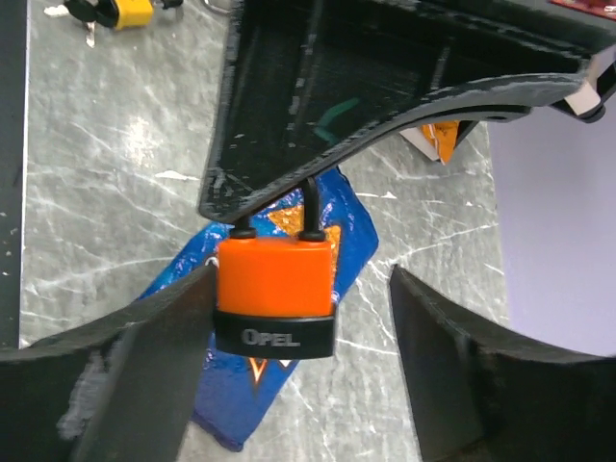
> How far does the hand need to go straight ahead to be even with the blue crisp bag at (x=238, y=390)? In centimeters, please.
2.5
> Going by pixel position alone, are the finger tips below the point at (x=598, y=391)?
no
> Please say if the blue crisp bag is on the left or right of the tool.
left
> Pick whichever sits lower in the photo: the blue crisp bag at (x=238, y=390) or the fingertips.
the blue crisp bag at (x=238, y=390)
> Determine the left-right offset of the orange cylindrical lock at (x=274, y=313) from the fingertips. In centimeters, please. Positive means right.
-0.8
